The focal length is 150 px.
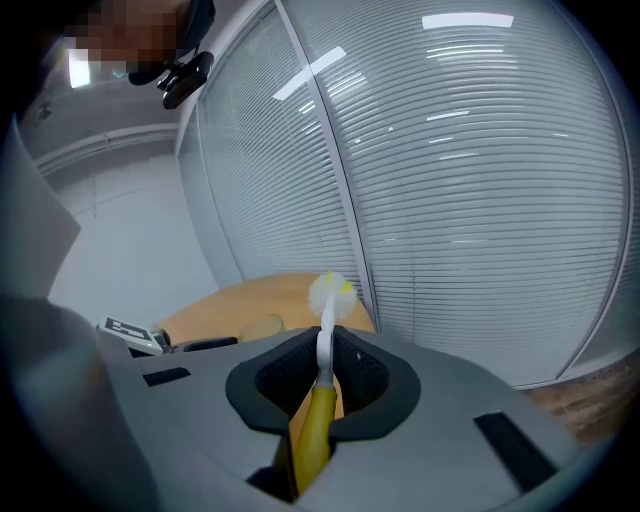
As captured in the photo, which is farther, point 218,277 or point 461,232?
point 218,277

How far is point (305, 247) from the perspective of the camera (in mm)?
653

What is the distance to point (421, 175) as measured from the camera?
1.071 feet

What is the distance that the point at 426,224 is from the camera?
1.200ft

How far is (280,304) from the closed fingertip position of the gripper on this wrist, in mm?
409

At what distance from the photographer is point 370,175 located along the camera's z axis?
40.0cm

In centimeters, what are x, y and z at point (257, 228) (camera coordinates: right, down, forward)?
(-38.1, -13.9, 78.6)

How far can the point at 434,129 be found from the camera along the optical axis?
259 mm

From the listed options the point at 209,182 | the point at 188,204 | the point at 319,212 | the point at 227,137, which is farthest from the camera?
the point at 188,204

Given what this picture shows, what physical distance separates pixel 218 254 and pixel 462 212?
170.1 centimetres

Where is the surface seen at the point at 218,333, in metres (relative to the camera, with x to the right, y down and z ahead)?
(-0.309, 0.229, 0.349)

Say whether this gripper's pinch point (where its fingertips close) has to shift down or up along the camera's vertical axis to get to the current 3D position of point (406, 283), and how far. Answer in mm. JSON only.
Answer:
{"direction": "down", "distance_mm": 46}

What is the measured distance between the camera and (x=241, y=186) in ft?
2.40

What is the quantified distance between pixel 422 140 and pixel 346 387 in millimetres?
482

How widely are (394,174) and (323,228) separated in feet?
1.01

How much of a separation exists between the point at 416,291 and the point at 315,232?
0.42 m

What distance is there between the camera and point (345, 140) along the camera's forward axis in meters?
0.39

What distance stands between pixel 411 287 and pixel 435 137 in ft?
1.44

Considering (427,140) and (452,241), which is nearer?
(427,140)

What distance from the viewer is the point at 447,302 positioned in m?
0.40

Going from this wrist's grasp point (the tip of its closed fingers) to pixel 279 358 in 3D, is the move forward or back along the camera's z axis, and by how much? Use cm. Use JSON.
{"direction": "back", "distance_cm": 4.1}

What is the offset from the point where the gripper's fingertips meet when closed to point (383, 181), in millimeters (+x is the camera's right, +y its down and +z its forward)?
(167, -256, 282)

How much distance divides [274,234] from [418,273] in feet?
2.11

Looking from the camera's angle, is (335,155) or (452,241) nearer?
(452,241)

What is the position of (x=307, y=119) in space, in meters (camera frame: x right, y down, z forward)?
(-0.066, -0.464, 0.420)

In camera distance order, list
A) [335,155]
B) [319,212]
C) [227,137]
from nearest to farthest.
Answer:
[335,155] < [319,212] < [227,137]

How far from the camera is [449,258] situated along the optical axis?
0.36 meters
